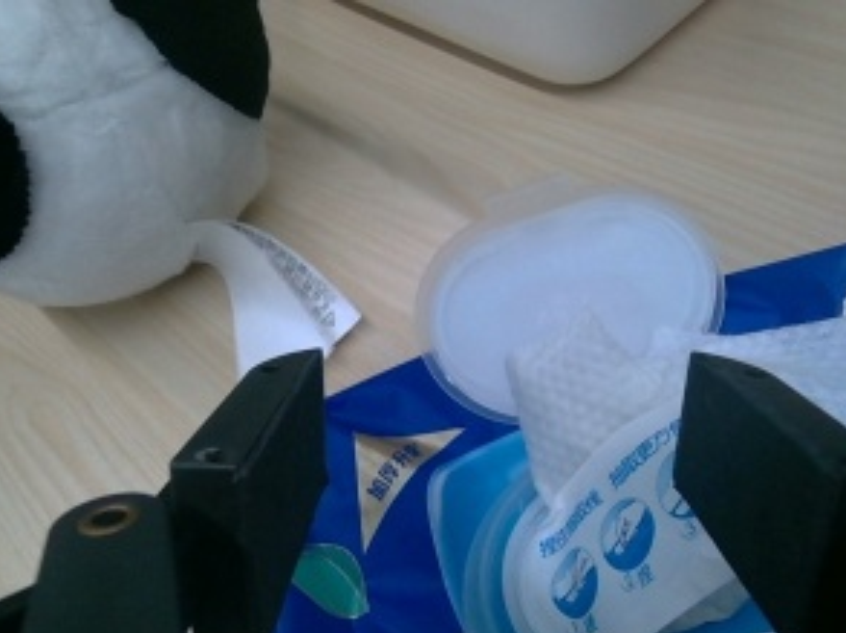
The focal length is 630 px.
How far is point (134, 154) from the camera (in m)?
0.209
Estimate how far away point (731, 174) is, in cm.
25.8
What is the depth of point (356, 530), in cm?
15.2
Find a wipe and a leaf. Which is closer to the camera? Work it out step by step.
Wipe: pixel (619, 576), depth ~ 12.6 cm
Leaf: pixel (327, 576), depth ~ 14.7 cm
Compare the depths: 12.6 < 14.7
Closer: wipe
